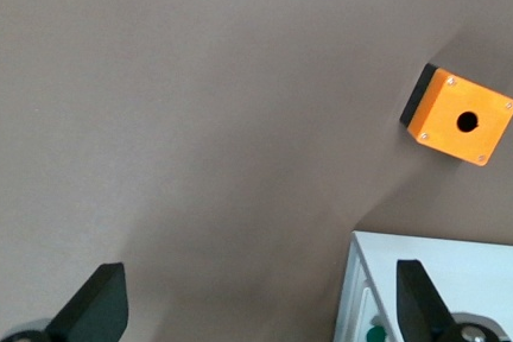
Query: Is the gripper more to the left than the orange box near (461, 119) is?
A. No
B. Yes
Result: B
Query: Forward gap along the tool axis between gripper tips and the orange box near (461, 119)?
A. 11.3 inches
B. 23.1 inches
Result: A
